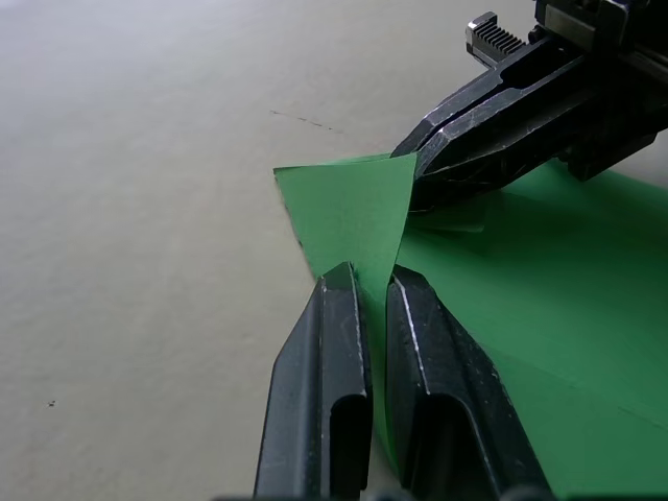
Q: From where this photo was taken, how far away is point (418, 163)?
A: 12.0 centimeters
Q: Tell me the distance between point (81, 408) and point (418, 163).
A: 10.6 centimeters
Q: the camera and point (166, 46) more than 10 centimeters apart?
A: yes
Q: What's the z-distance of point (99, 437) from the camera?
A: 9.0 centimeters
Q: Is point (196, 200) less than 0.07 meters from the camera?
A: no
